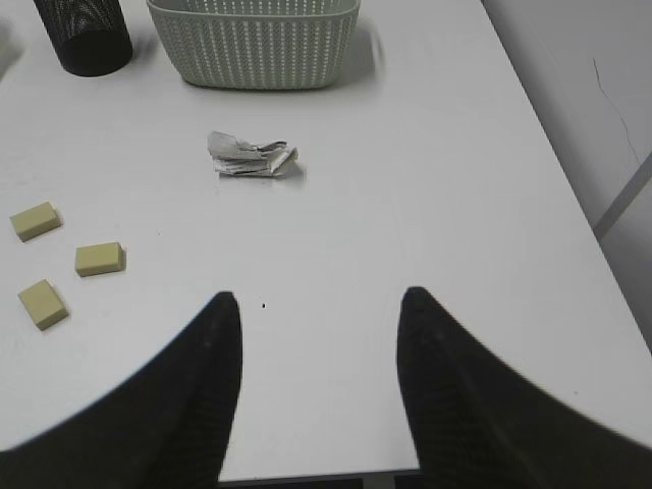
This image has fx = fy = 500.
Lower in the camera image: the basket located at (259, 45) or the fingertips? the fingertips
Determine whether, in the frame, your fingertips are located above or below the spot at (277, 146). below
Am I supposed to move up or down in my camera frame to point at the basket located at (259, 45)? up
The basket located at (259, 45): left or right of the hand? left
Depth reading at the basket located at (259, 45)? 46.3 centimetres
